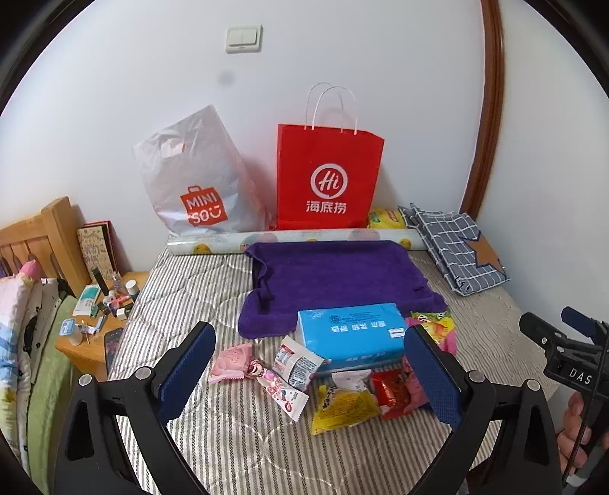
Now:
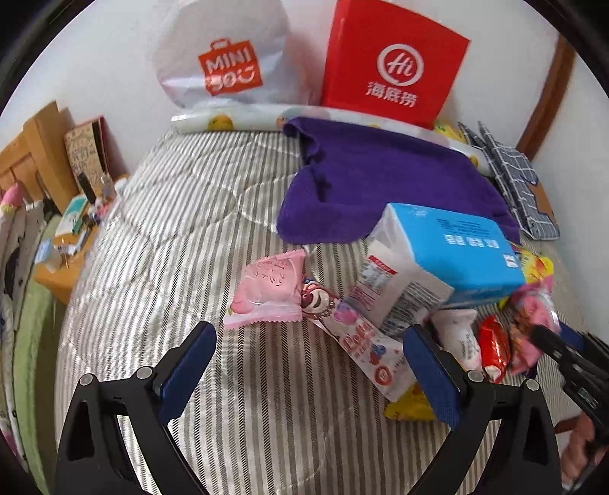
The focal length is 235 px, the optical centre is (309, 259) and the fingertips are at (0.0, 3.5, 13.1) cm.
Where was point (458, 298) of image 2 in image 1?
[343, 364]
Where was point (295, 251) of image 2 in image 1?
[247, 343]
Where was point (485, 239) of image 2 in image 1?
[371, 322]
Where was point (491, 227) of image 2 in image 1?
[384, 310]
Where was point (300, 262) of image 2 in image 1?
[249, 349]
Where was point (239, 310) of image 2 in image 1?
[215, 373]
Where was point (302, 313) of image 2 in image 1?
[247, 376]
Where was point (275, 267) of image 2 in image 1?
[233, 353]
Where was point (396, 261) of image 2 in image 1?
[295, 346]
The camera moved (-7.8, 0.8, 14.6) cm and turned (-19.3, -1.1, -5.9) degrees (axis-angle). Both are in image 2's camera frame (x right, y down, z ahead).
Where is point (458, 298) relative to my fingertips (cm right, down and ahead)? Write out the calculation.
Match in image 1: (343, 364)
Lens distortion: too large to triangulate
Depth by eye ≈ 16.0 cm
Right of the camera ≈ 12.1 cm
Down from the camera ≈ 3.2 cm
Offset = (right, down, depth) − fingertips = (12.1, 3.2, 16.0) − (0.0, 3.5, 13.1) = (12.1, -0.3, 2.9) cm
Between the fingers? no
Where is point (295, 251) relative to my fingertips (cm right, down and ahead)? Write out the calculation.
Match in image 1: (247, 343)
Lens distortion: too large to triangulate
Depth by eye ≈ 19.0 cm
Right of the camera = (x − centre x) × depth / focal length = (295 − 309) × 19.0 / 235 = -1.1 cm
Down from the camera = (y − centre y) × depth / focal length = (251 − 259) × 19.0 / 235 = -0.6 cm
Offset = (right, down, depth) − fingertips = (-1.1, -0.6, 19.0) − (0.0, 3.5, 13.1) = (-1.1, -4.1, 5.9) cm
Between the fingers? no
